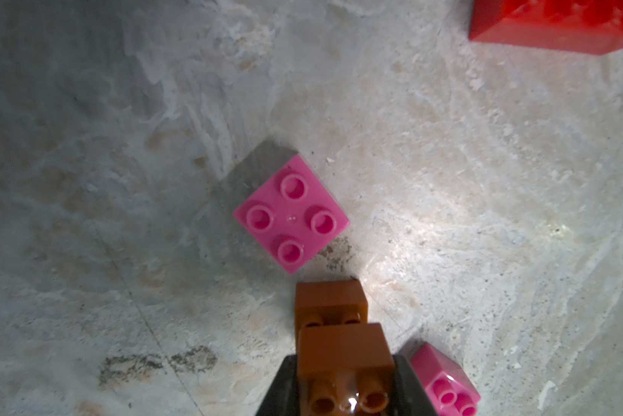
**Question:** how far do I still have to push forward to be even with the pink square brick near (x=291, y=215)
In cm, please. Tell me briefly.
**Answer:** 2.4 cm ahead.

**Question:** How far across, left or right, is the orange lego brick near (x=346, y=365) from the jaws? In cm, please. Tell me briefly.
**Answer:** From here, 0.1 cm right.

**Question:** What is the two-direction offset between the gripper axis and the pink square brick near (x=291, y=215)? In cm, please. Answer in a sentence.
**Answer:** Slide 2.0 cm left and 4.7 cm up.

